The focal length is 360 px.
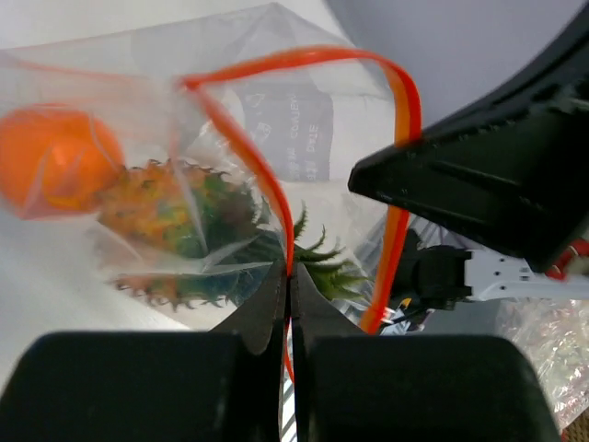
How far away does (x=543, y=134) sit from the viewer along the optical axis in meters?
0.133

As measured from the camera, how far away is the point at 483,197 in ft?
0.497

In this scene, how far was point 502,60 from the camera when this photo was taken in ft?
1.896

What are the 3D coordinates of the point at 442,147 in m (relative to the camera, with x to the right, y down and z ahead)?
(0.060, -0.031, 0.146)

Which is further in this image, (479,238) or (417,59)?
(417,59)

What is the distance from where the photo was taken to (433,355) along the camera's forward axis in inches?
1.28

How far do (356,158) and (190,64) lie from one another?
0.292m

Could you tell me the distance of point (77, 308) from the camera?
0.361 metres

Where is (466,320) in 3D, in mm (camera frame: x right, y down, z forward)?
(333, 189, 697)

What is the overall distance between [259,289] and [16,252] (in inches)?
13.65

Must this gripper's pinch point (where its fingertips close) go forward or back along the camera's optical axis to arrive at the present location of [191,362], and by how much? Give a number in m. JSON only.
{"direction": "back", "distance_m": 0.117}

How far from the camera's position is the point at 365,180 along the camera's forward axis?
16.2 centimetres

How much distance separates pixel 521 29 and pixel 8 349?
76.2cm

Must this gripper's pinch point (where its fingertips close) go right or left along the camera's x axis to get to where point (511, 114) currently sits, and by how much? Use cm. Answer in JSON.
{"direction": "right", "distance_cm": 8.2}

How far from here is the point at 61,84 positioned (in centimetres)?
37.9

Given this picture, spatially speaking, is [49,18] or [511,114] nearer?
[511,114]

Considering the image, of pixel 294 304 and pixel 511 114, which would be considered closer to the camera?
pixel 294 304

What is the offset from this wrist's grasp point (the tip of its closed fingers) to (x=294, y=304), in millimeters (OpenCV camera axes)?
(1, 3, -51)

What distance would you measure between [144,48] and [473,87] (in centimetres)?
54.0

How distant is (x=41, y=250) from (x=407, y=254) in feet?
1.568

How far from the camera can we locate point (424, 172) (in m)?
0.153

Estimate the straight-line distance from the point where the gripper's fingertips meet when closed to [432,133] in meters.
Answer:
0.083

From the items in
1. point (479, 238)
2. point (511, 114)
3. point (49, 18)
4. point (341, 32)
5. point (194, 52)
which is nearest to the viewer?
point (511, 114)

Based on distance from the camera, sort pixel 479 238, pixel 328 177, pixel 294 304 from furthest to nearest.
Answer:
pixel 328 177
pixel 479 238
pixel 294 304

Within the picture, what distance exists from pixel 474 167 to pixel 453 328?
61.5 centimetres

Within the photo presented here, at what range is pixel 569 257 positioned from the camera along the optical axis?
0.137 m

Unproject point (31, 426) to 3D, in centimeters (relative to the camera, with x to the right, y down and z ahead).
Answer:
(-2.1, 1.6, 2.8)
